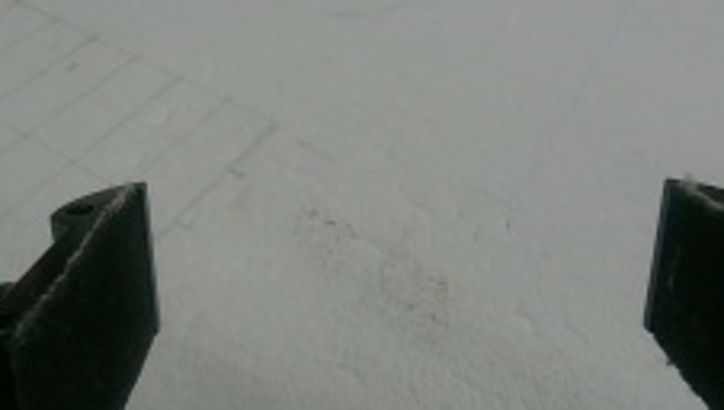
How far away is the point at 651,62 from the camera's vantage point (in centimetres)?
25.5

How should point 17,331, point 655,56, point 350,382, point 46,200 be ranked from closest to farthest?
point 17,331 < point 350,382 < point 46,200 < point 655,56

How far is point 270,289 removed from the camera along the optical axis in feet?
0.578

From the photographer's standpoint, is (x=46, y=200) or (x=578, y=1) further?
(x=578, y=1)

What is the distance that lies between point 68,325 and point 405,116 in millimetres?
162

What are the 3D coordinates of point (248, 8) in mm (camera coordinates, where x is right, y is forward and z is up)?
(-43, 258, 74)

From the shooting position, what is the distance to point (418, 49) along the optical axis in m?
0.249

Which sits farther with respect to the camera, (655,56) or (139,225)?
(655,56)

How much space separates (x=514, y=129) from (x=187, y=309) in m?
0.117

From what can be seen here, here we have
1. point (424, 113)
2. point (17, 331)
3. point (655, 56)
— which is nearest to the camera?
point (17, 331)

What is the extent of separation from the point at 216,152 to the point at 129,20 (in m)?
0.077

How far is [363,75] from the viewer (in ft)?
0.778

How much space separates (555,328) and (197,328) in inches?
3.48

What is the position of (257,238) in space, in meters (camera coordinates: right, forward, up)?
(-0.028, 0.187, -0.009)

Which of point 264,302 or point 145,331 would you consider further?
point 264,302

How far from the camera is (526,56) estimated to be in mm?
252

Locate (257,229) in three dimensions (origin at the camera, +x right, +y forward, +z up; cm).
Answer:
(-2.8, 18.9, -0.7)

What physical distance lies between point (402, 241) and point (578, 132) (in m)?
0.076

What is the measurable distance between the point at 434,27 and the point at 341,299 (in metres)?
0.126

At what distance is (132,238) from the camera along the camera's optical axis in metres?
0.097

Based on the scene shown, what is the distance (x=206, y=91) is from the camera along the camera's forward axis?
225mm

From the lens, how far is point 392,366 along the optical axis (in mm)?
165

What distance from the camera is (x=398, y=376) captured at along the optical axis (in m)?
0.163
